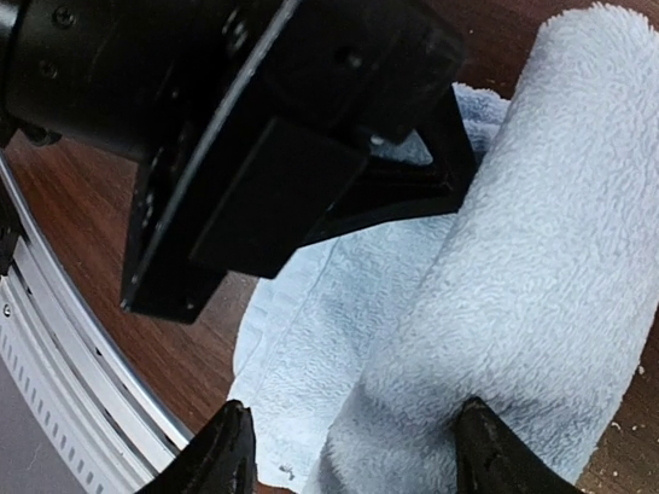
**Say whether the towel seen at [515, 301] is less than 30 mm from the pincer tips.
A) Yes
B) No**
B) No

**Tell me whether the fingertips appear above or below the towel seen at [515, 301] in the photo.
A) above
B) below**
B) below

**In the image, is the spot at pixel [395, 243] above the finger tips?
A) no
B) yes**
B) yes

